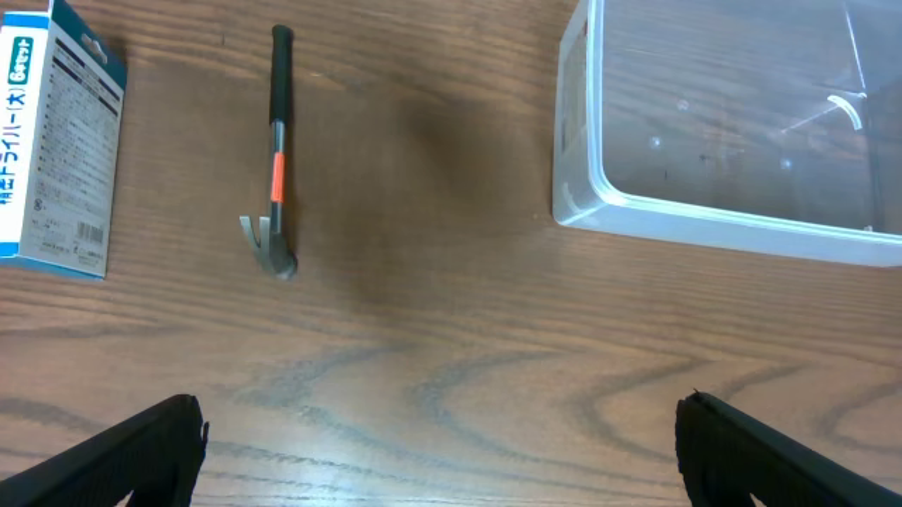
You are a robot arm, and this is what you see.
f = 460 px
> For a person standing where the camera is and facing the same way, which hand, left or right, is nearer to the container near x=727, y=124?
right
> If the small printed box near x=64, y=79 were shoved to the right across the picture, would it head toward the middle or the edge?
the middle
